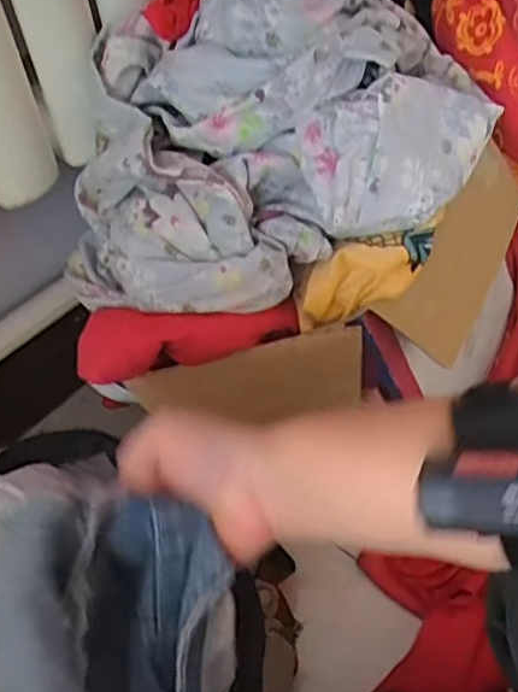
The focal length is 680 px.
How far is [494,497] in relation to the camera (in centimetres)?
25.9

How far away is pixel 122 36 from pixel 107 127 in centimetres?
6.5

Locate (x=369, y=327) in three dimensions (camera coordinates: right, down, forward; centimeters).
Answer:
(9.0, -1.5, 55.5)

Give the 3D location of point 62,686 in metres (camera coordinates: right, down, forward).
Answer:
(-0.087, 0.150, 0.295)

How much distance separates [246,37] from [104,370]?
0.273 m

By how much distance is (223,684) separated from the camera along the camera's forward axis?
1.712 feet

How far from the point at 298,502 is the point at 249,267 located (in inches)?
8.84

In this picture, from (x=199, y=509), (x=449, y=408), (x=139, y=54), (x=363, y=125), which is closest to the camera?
(x=449, y=408)

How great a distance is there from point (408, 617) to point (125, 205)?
45.7 centimetres

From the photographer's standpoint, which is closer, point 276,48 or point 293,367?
point 276,48

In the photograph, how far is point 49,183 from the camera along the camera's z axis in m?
0.599

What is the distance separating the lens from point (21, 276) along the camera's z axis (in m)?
0.657

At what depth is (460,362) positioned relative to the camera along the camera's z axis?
0.698 m

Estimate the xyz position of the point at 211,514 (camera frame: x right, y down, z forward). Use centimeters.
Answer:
(-2.5, 8.7, 34.8)

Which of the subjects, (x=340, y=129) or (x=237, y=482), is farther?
(x=340, y=129)

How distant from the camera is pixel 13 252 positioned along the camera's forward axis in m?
0.646

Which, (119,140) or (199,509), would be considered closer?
(199,509)

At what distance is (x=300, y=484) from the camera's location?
331 mm

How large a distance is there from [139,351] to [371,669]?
38.5 cm

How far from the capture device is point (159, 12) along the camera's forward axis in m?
0.514

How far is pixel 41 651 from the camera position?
29.9 cm

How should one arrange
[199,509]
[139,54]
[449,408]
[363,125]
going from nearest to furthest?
[449,408] < [199,509] < [363,125] < [139,54]

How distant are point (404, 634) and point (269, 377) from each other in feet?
0.960
